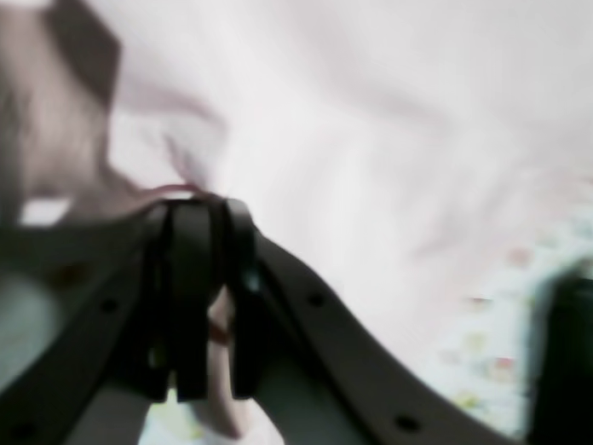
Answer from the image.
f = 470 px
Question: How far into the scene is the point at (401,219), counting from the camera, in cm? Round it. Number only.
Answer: 22

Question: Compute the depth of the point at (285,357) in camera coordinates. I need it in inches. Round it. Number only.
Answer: 3

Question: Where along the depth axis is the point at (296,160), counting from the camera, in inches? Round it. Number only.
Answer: 7

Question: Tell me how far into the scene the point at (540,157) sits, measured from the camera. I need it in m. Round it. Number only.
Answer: 0.28

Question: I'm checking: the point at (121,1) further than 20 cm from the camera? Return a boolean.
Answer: False

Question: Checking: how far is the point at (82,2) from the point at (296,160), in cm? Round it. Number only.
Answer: 9

